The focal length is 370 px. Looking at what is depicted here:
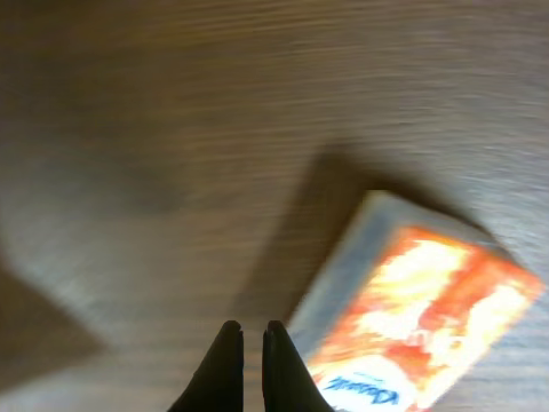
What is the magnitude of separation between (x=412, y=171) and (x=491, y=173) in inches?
0.98

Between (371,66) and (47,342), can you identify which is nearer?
(371,66)

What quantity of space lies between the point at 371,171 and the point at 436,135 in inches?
0.85

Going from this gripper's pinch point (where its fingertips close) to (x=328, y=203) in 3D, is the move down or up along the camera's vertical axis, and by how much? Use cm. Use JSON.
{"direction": "up", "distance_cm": 3.6}

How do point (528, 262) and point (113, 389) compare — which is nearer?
point (528, 262)

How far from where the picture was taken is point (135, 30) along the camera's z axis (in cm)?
10.1

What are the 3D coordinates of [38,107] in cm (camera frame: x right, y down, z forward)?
(-7.3, -3.0, 10.8)

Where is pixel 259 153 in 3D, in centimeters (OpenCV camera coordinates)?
(-0.5, -1.6, 11.7)

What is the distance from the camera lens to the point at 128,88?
0.11m

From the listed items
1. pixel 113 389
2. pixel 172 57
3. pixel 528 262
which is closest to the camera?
pixel 172 57

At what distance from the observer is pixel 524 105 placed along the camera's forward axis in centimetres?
11.3

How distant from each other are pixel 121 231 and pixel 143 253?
11mm

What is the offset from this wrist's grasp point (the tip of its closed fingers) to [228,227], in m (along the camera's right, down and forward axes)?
(-0.009, -0.027, 0.032)

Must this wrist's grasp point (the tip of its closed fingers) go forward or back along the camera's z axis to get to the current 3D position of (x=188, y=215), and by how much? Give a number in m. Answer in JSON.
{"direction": "forward", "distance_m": 0.030}

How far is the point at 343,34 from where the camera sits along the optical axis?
0.10 meters

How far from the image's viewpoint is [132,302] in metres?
0.14

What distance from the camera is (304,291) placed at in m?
0.14

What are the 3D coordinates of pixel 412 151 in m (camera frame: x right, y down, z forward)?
(0.042, -0.017, 0.118)

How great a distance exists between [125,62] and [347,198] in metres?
0.08

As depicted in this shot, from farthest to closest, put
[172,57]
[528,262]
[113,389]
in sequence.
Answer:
[113,389], [528,262], [172,57]

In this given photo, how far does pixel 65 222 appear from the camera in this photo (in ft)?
0.41

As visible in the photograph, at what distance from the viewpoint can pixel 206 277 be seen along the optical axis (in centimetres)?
13.5

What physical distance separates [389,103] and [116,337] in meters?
0.13

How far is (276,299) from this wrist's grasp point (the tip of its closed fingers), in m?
0.05

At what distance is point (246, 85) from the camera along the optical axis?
0.355 feet

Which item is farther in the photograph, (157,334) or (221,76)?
(157,334)

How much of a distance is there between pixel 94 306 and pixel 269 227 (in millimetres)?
76
